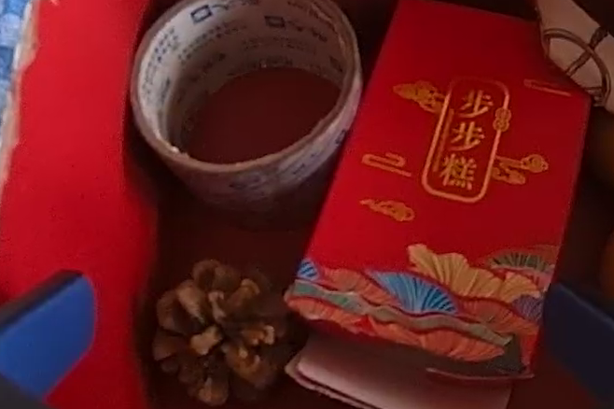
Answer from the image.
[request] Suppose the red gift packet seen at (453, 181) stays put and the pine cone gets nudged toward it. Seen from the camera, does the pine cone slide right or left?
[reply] Right.
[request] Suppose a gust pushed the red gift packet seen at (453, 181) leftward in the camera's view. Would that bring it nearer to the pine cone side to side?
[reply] Yes.
